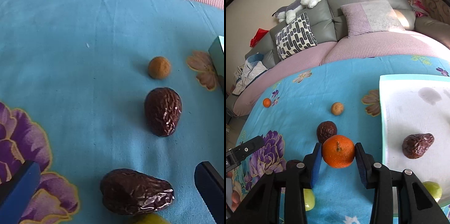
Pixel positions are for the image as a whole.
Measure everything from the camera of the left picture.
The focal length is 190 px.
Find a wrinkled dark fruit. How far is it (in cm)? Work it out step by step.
Pixel: (163, 111)
Edge pixels: (163, 87), (163, 137)
Size in the image = 137 - 87 = 50 px
Physical size ≈ 4.4 cm
Distance = focal length * physical size / size in the image = 190 * 4.4 / 50 = 16.7 cm
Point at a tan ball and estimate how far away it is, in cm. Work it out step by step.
Pixel: (159, 67)
Edge pixels: (147, 68), (171, 68)
Size in the image = 171 - 147 = 24 px
Physical size ≈ 2.6 cm
Distance = focal length * physical size / size in the image = 190 * 2.6 / 24 = 20.6 cm
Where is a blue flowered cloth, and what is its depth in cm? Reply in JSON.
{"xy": [51, 73], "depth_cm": 18.6}
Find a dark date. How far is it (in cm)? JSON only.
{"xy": [136, 193], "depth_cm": 11.3}
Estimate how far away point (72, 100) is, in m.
0.175
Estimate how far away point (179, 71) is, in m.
0.223
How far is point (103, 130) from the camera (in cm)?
16.6
